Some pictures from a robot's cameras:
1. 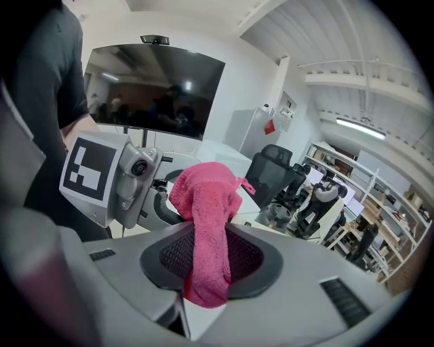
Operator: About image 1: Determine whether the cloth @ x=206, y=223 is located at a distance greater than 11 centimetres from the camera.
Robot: No.
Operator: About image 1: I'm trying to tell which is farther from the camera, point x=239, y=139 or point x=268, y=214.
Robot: Point x=239, y=139.
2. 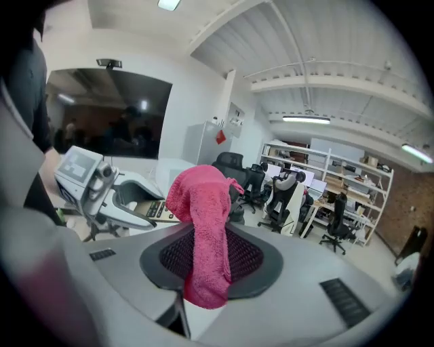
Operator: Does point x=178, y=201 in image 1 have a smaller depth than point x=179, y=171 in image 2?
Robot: Yes.
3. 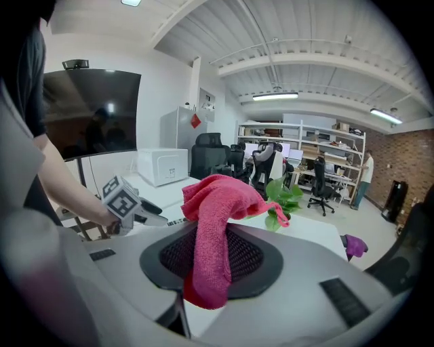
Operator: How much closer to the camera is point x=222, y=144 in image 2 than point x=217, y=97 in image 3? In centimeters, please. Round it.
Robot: 60 centimetres.
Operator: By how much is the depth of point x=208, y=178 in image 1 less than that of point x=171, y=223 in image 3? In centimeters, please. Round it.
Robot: 24 centimetres.
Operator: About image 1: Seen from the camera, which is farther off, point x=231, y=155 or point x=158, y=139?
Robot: Point x=158, y=139.
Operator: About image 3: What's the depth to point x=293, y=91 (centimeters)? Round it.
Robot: Approx. 197 centimetres.
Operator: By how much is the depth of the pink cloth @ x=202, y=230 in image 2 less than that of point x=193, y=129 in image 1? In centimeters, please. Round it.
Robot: 72 centimetres.
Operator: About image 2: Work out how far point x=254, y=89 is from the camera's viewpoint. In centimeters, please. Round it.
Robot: Approx. 176 centimetres.
